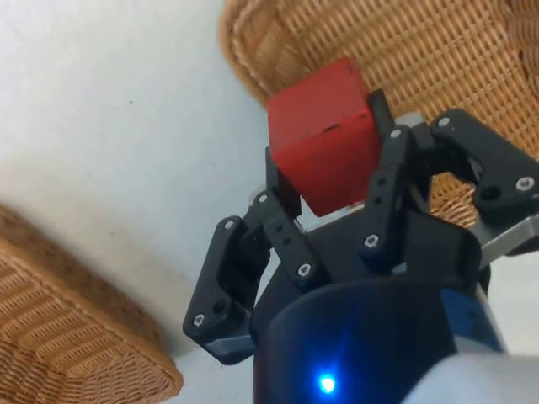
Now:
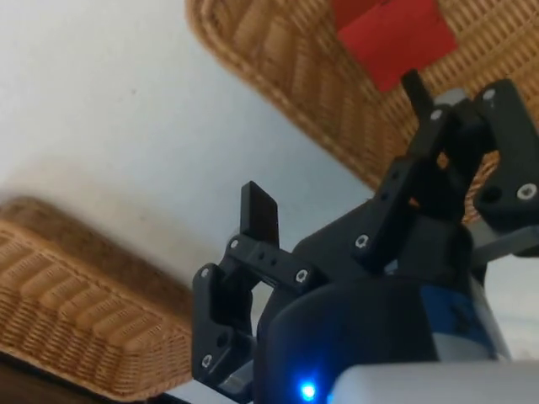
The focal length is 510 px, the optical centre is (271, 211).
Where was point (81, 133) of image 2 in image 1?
[65, 139]
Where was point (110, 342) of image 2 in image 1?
[53, 366]
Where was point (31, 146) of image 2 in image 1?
[8, 148]
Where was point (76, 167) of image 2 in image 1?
[52, 174]
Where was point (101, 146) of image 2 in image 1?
[84, 155]
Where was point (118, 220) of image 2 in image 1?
[86, 234]
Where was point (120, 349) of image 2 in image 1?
[62, 375]
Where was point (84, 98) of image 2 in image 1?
[77, 103]
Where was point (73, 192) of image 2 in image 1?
[44, 200]
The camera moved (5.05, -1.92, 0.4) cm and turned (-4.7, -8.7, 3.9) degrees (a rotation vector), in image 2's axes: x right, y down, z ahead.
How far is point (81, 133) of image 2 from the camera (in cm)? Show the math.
Match in image 1: (65, 139)
Lens distortion: small
Without the rotation = (65, 139) rotated by (4.7, 8.7, -3.9) degrees = (143, 111)
Shift in x = 143 - 81 = 62 px
Pixels from centre = 143 - 271 = -128 px
Depth = (focal length * move right - pixels from centre * move ahead) / shift = (510 * 5.05 - (-128) * 0.4) / 62 = (2575.5 - (-51.2)) / 62 = 2626.7 / 62 = 42.4 cm
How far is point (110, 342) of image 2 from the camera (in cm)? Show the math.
Match in image 1: (53, 366)
Lens distortion: small
Without the rotation = (53, 366) rotated by (4.7, 8.7, -3.9) degrees = (152, 326)
Shift in x = 152 - 110 = 42 px
Pixels from centre = 152 - 271 = -119 px
Depth = (focal length * move right - pixels from centre * move ahead) / shift = (510 * 5.05 - (-119) * 0.4) / 42 = (2575.5 - (-47.6)) / 42 = 2623.1 / 42 = 62.5 cm
